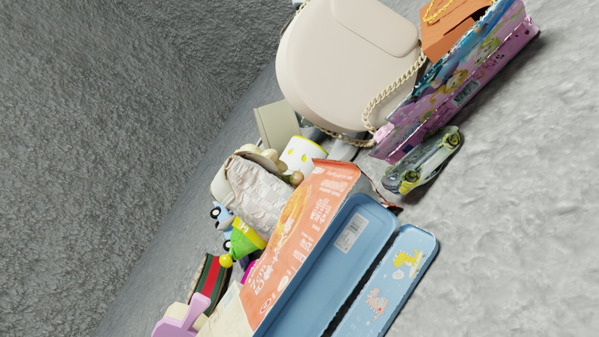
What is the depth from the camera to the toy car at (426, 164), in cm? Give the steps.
Edges: (387, 189), (461, 133)
Physical span across the view ≈ 10.5 cm
Apparent span = √((461 - 387)² + (189 - 133)²) = 93 px
Focal length ≈ 430 px
Depth = focal length · physical span / apparent span = 430 · 10.5 / 93 = 48.5 cm
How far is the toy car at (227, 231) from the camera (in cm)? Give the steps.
Edges: (214, 200), (243, 269)
Physical span across the view ≈ 14.9 cm
Apparent span = √((243 - 214)² + (269 - 200)²) = 75 px
Depth = focal length · physical span / apparent span = 430 · 14.9 / 75 = 85.4 cm
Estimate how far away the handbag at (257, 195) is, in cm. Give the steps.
Edges: (222, 164), (281, 212)
Physical span across the view ≈ 12.1 cm
Apparent span = √((281 - 222)² + (212 - 164)²) = 76 px
Depth = focal length · physical span / apparent span = 430 · 12.1 / 76 = 68.5 cm
